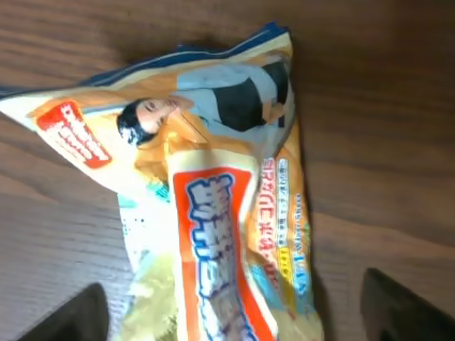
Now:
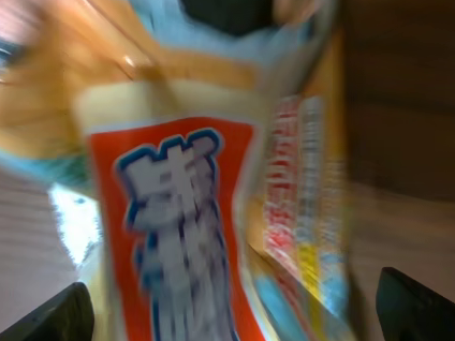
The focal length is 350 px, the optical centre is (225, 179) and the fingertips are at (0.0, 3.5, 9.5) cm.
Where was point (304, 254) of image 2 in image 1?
[283, 255]
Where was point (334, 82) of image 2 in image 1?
[294, 151]
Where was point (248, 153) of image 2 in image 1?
[247, 187]
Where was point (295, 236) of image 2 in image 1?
[277, 243]
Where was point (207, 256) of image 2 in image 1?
[226, 241]
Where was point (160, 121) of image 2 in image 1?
[207, 168]
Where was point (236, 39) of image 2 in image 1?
[243, 131]
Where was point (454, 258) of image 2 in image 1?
[385, 265]
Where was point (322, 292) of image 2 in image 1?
[296, 282]
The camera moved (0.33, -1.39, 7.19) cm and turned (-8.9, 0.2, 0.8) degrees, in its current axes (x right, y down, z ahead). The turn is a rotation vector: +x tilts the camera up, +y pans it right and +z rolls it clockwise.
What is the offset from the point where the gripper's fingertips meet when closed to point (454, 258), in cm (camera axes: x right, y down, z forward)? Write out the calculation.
Match in image 1: (385, 265)
Lens distortion: small
Corrected for the turn = (385, 265) rotated by (8.9, -0.2, -0.8) degrees = (380, 207)
Parallax in x = 380 − 454 = -74 px
Pixels from centre = 380 − 225 = 155 px
Depth = (focal length × move right − pixels from centre × move ahead) / parallax = (350 × 0.33 − 155 × 7.19) / (-74) = (115.5 − 1114.45) / (-74) = -998.95 / (-74) = 13.5 cm
Right of the camera ≈ 9.0 cm
Down from the camera ≈ 3.1 cm
Offset = (right, down, depth) − fingertips = (9.0, 3.1, 13.5) − (0.0, 3.5, 9.5) = (9.0, -0.4, 4.0) cm
Between the fingers? no
